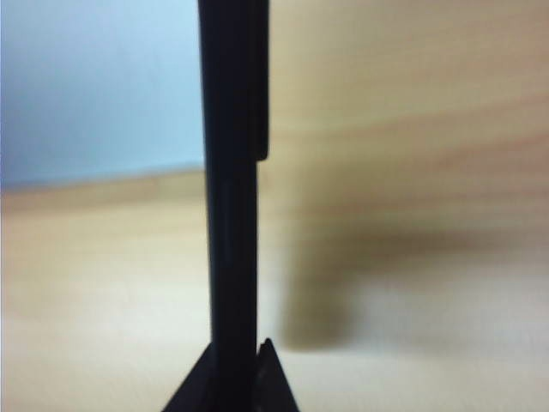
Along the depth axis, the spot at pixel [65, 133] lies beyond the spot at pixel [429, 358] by 4.7 centimeters.
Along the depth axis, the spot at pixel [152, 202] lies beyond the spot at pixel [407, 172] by 4.8 centimeters.
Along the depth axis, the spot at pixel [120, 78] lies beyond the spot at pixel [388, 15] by 3.0 centimeters.
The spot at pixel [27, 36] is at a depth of 23.2 centimeters.
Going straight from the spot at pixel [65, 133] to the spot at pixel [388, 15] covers 18.2 centimeters.
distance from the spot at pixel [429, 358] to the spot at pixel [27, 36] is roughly 28.1 centimeters
